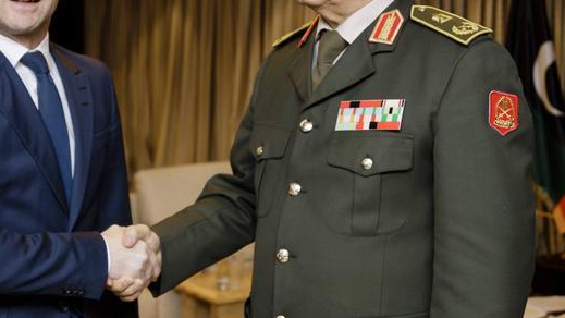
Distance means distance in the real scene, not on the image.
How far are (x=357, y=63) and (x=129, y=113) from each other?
26.6ft

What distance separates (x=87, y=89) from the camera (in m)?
1.87

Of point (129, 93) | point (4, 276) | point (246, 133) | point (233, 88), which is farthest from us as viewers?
point (129, 93)

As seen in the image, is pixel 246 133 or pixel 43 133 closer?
pixel 43 133

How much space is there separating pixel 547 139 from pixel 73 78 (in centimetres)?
408

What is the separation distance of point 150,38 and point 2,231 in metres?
7.83

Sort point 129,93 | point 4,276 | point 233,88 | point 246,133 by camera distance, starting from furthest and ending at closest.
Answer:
point 129,93 → point 233,88 → point 246,133 → point 4,276

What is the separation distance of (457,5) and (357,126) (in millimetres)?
4748

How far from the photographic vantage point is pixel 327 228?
1754 mm

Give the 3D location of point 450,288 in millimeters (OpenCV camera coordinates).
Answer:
(260, 201, 1656)

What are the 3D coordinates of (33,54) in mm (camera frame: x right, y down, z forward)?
(-437, -183, 1783)

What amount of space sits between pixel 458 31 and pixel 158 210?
3.14 m

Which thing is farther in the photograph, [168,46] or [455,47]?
[168,46]

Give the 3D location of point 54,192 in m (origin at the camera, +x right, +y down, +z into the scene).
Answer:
(-0.39, 0.06, 1.74)

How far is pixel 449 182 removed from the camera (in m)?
1.65

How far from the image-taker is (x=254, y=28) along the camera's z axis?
795cm

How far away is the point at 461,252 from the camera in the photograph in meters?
1.64

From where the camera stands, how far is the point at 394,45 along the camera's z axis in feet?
5.85

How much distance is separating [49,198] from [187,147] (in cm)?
705

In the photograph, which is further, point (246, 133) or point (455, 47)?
point (246, 133)

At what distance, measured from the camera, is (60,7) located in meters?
10.6

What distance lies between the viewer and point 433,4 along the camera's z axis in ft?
21.1

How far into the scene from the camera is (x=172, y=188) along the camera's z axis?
191 inches
